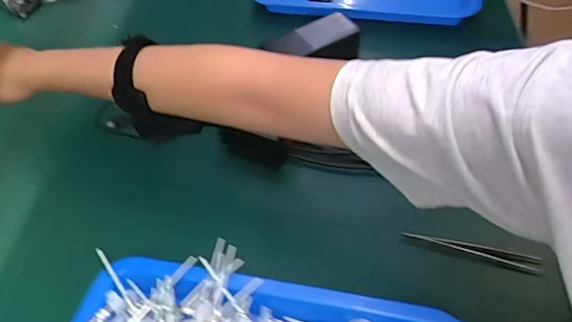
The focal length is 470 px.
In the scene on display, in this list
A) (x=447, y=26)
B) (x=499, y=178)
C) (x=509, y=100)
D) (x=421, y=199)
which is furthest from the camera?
(x=447, y=26)

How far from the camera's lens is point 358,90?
0.316m

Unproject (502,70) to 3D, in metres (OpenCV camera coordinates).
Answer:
(0.120, -0.050, 0.260)

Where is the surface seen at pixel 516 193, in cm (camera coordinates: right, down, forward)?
(13.6, 1.9, 27.8)

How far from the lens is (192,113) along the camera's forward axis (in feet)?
1.351

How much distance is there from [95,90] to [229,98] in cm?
13.8

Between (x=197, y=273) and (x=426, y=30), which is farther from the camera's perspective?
(x=426, y=30)

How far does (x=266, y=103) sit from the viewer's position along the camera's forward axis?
35.7cm

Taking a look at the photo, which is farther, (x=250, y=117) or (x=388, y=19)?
(x=388, y=19)

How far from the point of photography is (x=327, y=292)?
40.3 cm

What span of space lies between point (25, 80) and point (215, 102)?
200 mm

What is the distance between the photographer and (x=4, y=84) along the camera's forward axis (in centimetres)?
45.6

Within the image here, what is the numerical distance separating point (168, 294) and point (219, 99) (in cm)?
17.5

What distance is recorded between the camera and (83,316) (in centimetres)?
40.1

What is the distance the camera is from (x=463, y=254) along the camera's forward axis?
1.479 feet

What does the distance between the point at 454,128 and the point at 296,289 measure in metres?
0.205

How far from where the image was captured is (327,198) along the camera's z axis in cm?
50.5

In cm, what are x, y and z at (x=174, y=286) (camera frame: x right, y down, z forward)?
(-9.8, 11.1, 41.4)

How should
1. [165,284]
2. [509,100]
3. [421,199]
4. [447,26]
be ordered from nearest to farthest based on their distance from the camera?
[509,100] → [421,199] → [165,284] → [447,26]

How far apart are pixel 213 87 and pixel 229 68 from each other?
0.075 ft

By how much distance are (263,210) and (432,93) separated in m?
0.265

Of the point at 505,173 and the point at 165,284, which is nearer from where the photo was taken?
the point at 505,173

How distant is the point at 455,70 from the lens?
280 millimetres
